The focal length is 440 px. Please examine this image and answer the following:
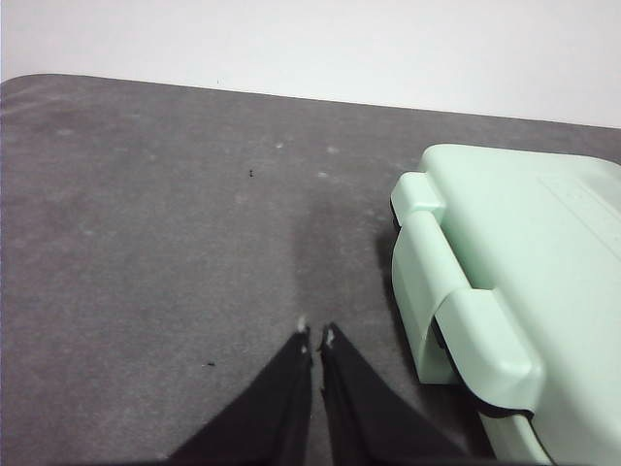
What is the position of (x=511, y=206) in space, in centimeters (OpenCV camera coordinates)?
(11.7, -1.6, 26.6)

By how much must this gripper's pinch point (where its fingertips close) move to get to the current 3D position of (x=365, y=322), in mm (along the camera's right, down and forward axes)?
(31, 30, 169)

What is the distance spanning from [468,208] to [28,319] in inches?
10.57

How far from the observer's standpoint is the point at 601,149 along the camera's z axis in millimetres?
651

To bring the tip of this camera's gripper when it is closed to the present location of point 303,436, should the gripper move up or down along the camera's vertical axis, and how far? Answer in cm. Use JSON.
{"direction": "down", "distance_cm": 1.9}

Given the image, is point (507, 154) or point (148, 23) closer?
point (507, 154)

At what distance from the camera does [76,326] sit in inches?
10.29

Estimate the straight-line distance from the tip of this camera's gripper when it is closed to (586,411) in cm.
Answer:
10.3

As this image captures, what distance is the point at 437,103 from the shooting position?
713mm

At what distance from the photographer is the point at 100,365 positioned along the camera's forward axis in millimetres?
241

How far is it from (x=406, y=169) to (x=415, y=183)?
0.711ft

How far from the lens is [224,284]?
0.307m

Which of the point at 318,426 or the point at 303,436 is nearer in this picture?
the point at 303,436

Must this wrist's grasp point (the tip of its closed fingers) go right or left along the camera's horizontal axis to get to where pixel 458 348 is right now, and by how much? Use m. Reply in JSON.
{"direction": "right", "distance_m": 0.061}

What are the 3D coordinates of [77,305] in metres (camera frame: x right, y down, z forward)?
(-0.149, 0.045, 0.275)

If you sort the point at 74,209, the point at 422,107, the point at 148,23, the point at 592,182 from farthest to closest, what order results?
the point at 422,107, the point at 148,23, the point at 74,209, the point at 592,182

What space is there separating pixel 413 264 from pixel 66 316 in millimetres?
209

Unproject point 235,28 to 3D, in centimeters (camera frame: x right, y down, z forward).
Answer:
(-11.7, -29.1, 62.8)

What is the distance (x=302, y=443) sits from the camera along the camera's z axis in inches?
4.11

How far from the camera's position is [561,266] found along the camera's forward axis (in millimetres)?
216

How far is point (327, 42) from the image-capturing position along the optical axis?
25.51 inches

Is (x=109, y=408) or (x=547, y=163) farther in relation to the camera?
(x=547, y=163)

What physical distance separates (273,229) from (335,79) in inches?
15.38

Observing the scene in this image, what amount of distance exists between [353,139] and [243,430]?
0.521 meters

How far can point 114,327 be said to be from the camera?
0.265 meters

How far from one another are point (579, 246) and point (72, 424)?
0.886 feet

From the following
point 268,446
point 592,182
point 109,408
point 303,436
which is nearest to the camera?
point 268,446
